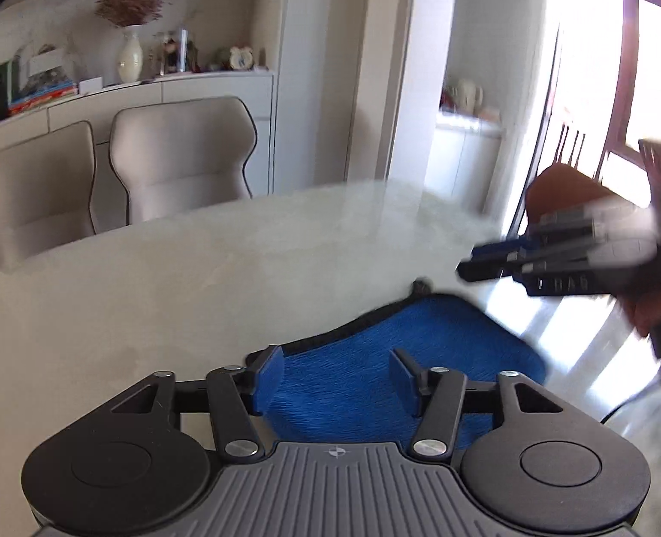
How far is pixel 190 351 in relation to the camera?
209 mm

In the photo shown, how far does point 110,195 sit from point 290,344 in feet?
3.133

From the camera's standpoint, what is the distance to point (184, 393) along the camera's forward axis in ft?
0.272

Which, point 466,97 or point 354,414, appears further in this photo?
point 466,97

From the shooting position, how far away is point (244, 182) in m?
0.964

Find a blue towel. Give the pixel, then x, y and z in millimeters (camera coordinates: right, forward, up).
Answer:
(355, 372), at (16, 203, -68)

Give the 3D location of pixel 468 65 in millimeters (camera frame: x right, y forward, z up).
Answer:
(981, 1829, 1476)

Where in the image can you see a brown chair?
[562, 195]

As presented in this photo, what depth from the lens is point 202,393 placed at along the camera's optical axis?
0.277 ft

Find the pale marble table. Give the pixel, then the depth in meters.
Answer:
(206,281), 0.279 meters

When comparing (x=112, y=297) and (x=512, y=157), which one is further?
(x=512, y=157)

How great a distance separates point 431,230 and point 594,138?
2058 millimetres

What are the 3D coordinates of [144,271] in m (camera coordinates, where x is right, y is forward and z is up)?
(-0.185, 0.282, -0.002)

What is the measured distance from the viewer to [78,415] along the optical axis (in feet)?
0.475

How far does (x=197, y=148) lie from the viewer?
2.790ft

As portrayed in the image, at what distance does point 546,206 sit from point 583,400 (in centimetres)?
66.1

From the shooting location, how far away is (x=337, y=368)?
0.205 metres

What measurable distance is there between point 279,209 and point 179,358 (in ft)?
0.871

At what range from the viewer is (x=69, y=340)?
0.635ft

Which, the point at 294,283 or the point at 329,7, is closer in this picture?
the point at 294,283
